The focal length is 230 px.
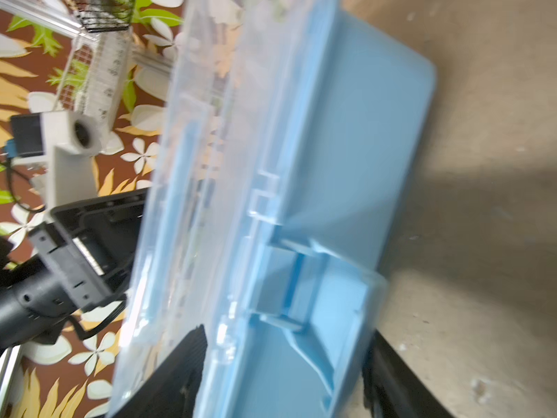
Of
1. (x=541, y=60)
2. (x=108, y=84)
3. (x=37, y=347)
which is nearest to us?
(x=541, y=60)

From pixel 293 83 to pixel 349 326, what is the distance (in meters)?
0.091

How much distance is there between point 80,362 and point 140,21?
0.826m

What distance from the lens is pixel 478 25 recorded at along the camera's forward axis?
0.133 meters

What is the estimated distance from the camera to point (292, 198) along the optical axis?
9.8 cm

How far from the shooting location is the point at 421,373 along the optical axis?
12.6cm

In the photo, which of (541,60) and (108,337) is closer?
(541,60)

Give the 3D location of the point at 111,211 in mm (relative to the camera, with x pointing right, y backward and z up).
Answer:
(-119, -166, -1)

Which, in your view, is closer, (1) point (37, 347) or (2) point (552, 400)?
(2) point (552, 400)

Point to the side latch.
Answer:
(337, 300)

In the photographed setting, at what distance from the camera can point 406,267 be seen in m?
0.145

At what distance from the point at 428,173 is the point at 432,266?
0.052 m

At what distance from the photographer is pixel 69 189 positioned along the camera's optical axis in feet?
0.616

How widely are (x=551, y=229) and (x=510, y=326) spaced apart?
40 millimetres

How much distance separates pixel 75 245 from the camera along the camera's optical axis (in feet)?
0.492

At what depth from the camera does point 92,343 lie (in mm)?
615

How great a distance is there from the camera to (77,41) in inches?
24.11

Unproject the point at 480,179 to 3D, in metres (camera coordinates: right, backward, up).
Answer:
(0.101, -0.117, 0.014)
